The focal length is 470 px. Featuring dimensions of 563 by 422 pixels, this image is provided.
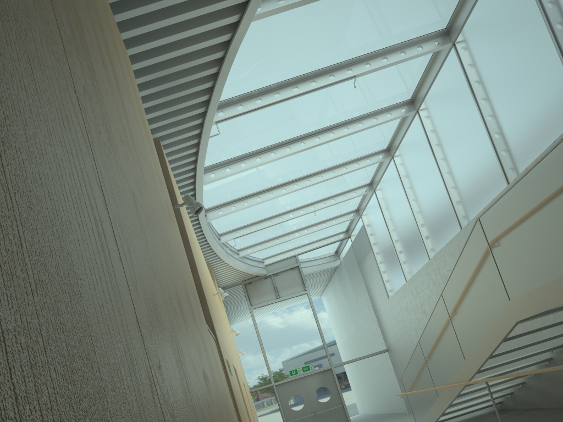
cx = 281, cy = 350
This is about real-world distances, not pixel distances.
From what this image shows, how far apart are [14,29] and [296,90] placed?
760 centimetres

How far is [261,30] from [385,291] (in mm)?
8899

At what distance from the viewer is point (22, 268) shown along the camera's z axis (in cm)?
49

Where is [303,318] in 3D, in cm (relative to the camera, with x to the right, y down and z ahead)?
(73, -104, 1535)

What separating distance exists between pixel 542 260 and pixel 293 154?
225 inches

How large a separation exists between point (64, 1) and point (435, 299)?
10.2 meters

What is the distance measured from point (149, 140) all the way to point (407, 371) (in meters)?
7.18

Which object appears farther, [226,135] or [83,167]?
[226,135]

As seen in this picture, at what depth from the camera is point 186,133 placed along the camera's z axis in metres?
6.56

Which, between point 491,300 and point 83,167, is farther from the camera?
point 491,300

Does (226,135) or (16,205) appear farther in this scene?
(226,135)

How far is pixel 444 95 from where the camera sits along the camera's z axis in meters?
8.01

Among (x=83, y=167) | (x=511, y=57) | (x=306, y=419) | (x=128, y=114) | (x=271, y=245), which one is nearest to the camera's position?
(x=83, y=167)

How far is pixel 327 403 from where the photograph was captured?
1504cm

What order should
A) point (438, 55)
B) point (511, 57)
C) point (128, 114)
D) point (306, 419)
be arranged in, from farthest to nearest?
point (306, 419), point (438, 55), point (511, 57), point (128, 114)

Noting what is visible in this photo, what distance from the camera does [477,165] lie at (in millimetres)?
7679

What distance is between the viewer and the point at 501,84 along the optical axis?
6.58 m

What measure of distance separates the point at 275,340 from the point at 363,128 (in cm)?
760

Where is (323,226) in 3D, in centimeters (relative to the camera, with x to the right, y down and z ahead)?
(125, -373, 1402)

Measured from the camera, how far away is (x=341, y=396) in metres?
15.0

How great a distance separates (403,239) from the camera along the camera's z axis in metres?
11.5

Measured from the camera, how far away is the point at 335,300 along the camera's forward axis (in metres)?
15.5

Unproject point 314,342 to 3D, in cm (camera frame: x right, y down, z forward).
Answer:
(109, -28, 1526)
